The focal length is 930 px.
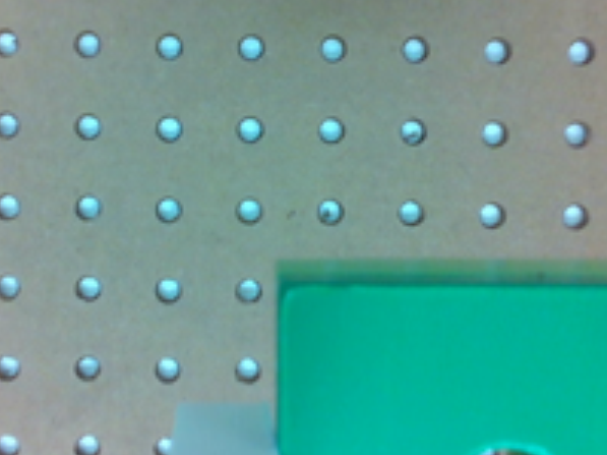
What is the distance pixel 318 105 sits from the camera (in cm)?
28.8

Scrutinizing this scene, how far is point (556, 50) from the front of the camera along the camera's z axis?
0.29 meters

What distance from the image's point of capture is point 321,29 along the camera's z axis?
0.29 m

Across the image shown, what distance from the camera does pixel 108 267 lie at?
0.29 meters

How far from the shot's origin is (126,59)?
0.931ft

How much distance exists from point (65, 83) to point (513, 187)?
0.14 m

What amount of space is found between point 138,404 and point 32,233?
0.06 meters

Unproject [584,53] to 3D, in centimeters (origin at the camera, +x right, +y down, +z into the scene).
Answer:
(8.6, -5.4, 29.2)

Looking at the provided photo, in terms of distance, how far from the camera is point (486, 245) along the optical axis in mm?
296

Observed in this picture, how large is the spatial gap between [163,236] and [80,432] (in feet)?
0.22

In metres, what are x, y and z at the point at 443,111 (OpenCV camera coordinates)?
(0.043, -0.036, 0.290)

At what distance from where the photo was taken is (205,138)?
288 mm

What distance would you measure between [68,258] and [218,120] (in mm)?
63

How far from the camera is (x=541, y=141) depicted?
0.962ft
